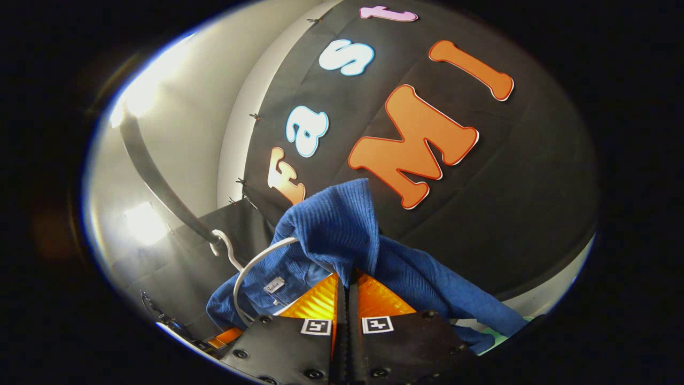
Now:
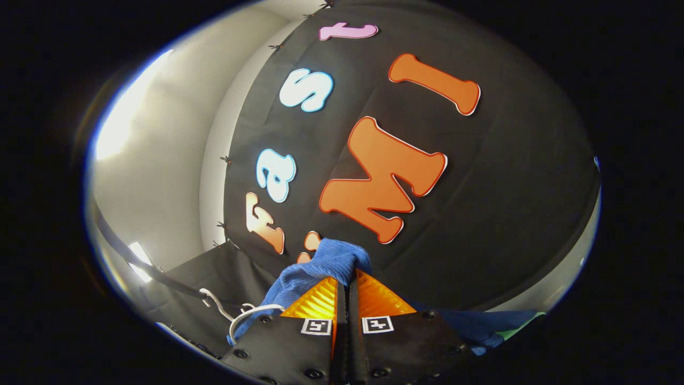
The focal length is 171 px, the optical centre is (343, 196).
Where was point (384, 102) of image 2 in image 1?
[423, 76]
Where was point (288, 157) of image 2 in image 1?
[322, 114]
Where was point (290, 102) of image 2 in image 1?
[329, 66]
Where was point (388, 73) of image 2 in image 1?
[428, 52]
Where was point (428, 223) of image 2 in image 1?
[452, 194]
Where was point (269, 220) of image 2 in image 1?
[292, 175]
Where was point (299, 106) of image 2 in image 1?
[338, 69]
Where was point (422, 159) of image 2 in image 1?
[456, 130]
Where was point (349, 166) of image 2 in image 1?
[383, 127]
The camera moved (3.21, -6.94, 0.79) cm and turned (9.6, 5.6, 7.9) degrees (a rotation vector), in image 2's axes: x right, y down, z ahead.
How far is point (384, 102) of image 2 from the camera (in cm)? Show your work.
Match in image 1: (423, 76)
Lens distortion: too large to triangulate
Estimated depth ≈ 44.6 cm
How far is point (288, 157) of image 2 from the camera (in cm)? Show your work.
Match in image 1: (322, 114)
Lens distortion: too large to triangulate
Estimated depth ≈ 65.1 cm
